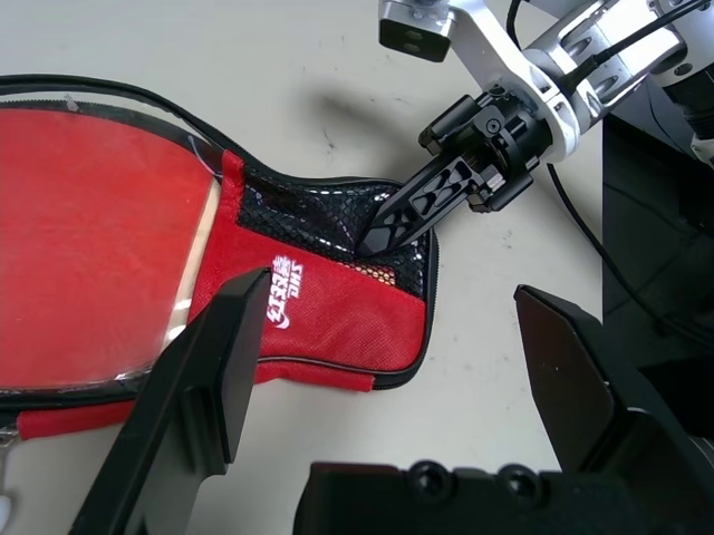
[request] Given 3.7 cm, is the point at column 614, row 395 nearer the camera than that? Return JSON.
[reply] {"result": false}
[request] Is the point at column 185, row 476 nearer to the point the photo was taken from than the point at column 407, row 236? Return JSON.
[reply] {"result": true}
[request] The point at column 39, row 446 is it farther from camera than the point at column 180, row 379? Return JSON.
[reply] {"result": true}
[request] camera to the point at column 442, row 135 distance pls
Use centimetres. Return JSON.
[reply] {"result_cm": 24.1}
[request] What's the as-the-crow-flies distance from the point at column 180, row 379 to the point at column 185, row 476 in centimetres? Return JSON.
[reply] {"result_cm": 1.8}
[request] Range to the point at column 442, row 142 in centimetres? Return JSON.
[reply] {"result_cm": 24.5}
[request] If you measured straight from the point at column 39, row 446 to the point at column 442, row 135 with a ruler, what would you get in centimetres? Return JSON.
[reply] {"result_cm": 24.2}
